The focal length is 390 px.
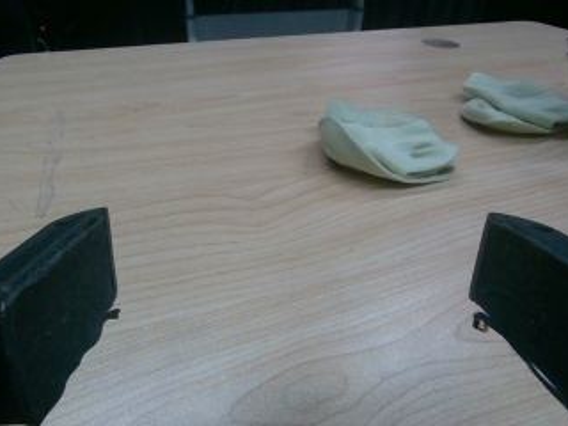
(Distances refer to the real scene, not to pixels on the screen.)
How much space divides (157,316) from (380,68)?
387 mm

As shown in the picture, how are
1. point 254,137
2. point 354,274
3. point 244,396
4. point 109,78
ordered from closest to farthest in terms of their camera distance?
point 244,396, point 354,274, point 254,137, point 109,78

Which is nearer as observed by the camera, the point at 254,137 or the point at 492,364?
the point at 492,364

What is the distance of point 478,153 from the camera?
0.958 feet

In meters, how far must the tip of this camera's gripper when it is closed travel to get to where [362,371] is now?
0.069

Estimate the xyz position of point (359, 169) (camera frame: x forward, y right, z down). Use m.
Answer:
(0.247, 0.047, -0.027)

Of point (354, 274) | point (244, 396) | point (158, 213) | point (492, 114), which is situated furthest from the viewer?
point (492, 114)

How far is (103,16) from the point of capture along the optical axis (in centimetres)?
138.9

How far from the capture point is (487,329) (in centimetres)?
16.6

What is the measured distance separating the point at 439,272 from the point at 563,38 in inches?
23.55

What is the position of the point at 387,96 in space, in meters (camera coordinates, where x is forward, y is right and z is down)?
(0.375, 0.098, -0.111)

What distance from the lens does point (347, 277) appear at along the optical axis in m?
0.187

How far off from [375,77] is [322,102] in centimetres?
10.0

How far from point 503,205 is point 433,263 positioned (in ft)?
0.259

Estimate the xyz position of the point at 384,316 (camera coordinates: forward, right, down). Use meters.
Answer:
(0.170, 0.043, 0.045)

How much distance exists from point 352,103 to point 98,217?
31.2cm

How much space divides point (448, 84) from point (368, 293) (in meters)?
0.317

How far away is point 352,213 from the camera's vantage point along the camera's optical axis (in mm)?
226

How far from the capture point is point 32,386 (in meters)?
0.059

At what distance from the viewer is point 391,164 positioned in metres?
0.251

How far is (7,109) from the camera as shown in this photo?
1.045ft

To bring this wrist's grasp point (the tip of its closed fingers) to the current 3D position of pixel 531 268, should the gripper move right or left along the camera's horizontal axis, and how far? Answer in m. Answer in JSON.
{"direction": "right", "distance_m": 0.047}

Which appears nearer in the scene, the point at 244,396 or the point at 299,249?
the point at 244,396

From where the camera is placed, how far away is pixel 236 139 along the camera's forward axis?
292 millimetres

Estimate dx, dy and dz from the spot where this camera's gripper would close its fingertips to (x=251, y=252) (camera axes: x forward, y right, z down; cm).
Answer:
(8.2, -1.9, 1.3)

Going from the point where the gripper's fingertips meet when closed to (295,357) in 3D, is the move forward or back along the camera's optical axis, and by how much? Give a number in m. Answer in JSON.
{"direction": "forward", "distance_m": 0.038}

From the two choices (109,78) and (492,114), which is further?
(109,78)
